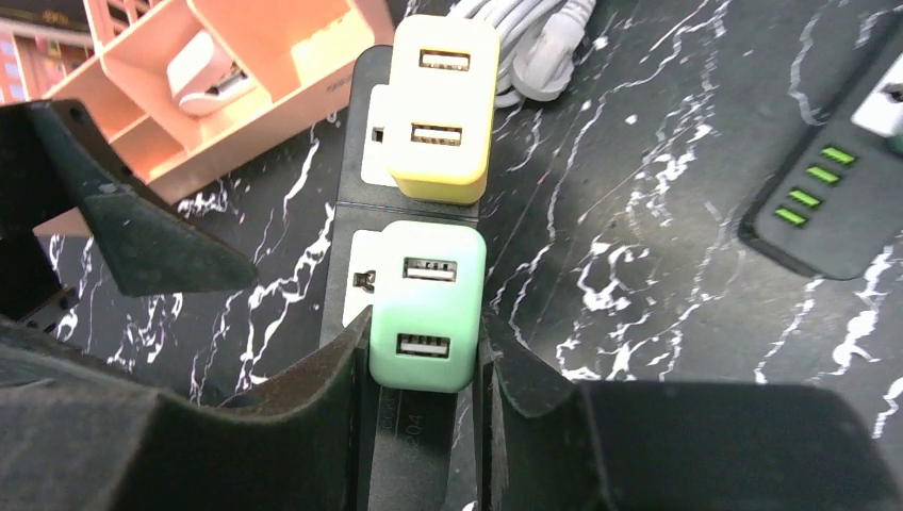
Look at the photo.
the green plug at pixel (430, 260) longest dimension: 1.6 inches
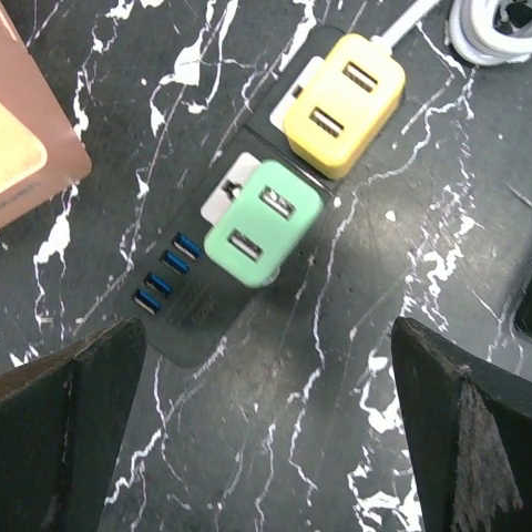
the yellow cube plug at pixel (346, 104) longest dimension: 1.7 inches
